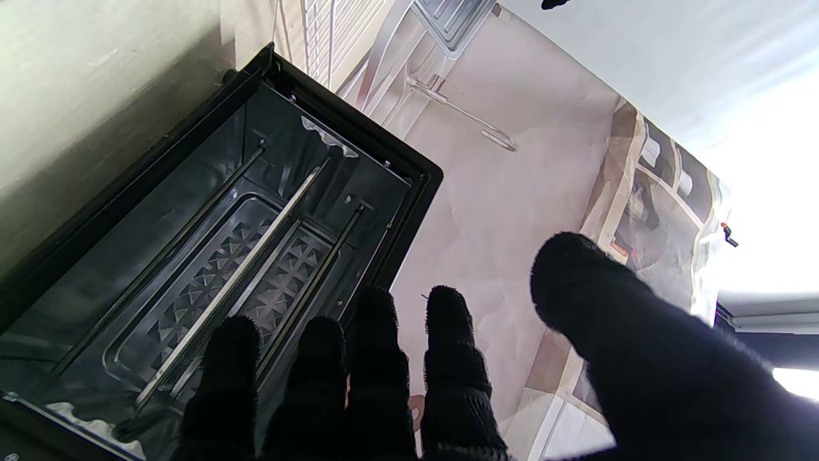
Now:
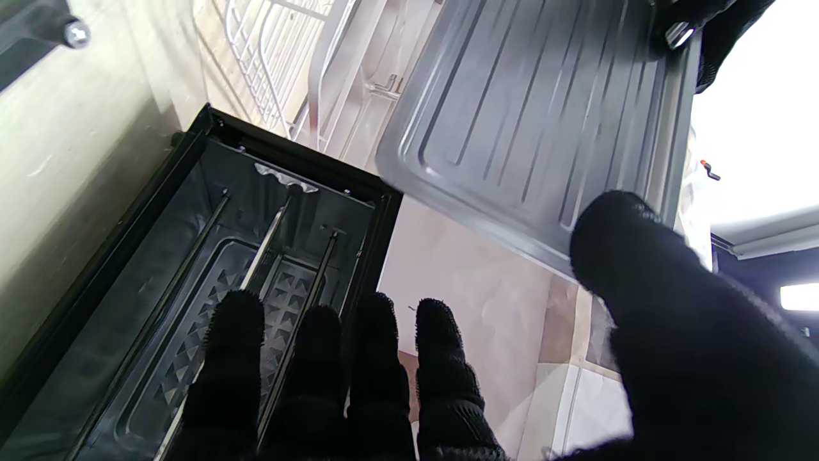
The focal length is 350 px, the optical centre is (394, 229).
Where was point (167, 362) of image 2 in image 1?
[168, 300]
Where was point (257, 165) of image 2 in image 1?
[303, 119]
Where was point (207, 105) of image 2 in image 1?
[270, 44]
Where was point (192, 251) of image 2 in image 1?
[215, 195]
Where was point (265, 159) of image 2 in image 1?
[313, 114]
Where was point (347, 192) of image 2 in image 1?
[387, 163]
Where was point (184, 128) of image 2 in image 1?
[238, 67]
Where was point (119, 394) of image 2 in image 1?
[114, 321]
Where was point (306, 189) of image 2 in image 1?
[346, 153]
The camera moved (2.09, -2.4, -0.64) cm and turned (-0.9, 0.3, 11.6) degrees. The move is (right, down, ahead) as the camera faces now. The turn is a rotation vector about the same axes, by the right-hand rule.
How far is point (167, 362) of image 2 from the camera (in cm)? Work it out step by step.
Match in image 1: (168, 300)
Lens distortion: small
Corrected for the turn = (168, 300) rotated by (0.9, -0.3, -11.6) degrees = (185, 339)
Disparity in y = 339 - 362 = -23 px
Pixels from centre = 339 - 229 = 110 px
Depth = (focal length × move down - pixels from centre × move ahead) / disparity = (350 × (-2.4) - 110 × (-0.64)) / (-23) = (-840 - (-70.4)) / (-23) = -769.6 / (-23) = 33.5 cm
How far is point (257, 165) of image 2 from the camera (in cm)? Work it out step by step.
Match in image 1: (303, 119)
Lens distortion: small
Corrected for the turn = (303, 119) rotated by (0.9, -0.3, -11.6) degrees = (280, 134)
Disparity in y = 134 - 165 = -31 px
Pixels from centre = 134 - 229 = -95 px
Depth = (focal length × move down - pixels from centre × move ahead) / disparity = (350 × (-2.4) - (-95) × (-0.64)) / (-31) = (-840 - 60.8) / (-31) = -900.8 / (-31) = 29.1 cm
